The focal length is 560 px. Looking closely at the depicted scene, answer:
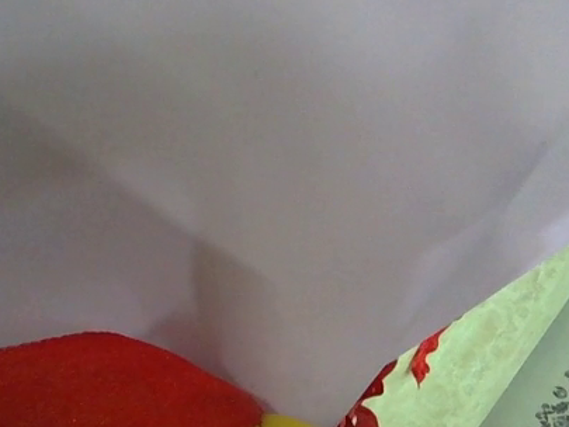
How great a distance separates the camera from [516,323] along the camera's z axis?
0.520 meters

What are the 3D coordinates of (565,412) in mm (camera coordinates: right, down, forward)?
(325, 230, 641)

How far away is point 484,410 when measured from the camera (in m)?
0.616

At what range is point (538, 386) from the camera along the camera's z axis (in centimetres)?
66.2

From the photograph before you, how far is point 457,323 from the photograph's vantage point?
0.393 meters

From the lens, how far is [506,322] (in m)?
0.490

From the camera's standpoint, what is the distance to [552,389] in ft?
2.148

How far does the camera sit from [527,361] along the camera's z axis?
677 mm

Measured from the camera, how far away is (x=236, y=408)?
87mm

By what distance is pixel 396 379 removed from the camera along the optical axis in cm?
36.1
